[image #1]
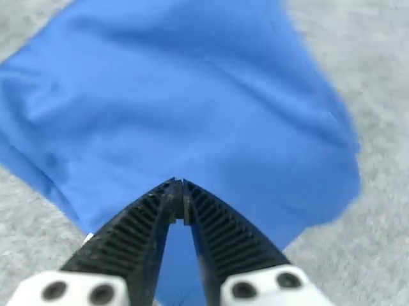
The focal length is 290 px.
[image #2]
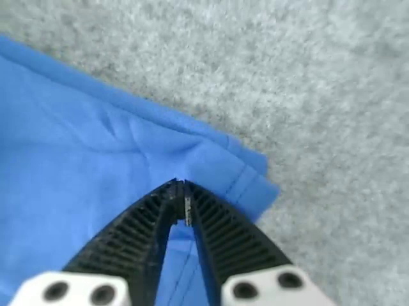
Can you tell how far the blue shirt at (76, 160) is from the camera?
129 millimetres.
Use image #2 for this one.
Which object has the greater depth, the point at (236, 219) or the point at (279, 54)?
The point at (279, 54).
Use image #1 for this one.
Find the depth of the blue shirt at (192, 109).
176 millimetres.
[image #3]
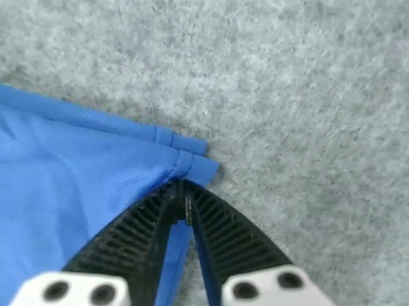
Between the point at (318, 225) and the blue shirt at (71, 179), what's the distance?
117 millimetres.
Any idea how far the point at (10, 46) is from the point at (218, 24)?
83 millimetres.
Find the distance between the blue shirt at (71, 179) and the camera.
124 millimetres.
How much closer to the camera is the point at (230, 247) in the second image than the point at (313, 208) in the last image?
49 millimetres.
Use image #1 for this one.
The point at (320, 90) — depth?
181 millimetres.
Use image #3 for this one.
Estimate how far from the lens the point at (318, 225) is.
143 millimetres.
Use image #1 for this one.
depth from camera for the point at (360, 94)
185 millimetres.
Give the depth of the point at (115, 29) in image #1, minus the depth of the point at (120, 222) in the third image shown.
56 millimetres.
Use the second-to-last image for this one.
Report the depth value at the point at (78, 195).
132 millimetres.
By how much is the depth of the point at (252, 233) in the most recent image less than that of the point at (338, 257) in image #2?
69 millimetres.
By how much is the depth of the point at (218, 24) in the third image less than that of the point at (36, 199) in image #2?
20 millimetres.
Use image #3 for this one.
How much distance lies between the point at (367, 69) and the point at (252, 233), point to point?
85 millimetres.
